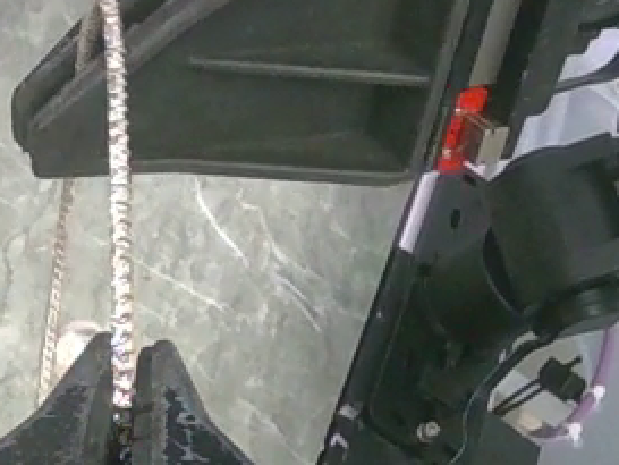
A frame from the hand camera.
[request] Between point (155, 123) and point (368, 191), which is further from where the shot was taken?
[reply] point (368, 191)
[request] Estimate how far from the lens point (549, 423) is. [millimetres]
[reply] approximately 601 millimeters
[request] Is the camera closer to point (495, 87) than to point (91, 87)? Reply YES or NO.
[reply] NO
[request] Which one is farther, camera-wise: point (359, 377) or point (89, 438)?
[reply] point (359, 377)
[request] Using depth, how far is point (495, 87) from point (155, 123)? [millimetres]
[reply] approximately 71 millimeters
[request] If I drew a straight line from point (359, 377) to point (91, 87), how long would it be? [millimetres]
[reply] approximately 388 millimeters
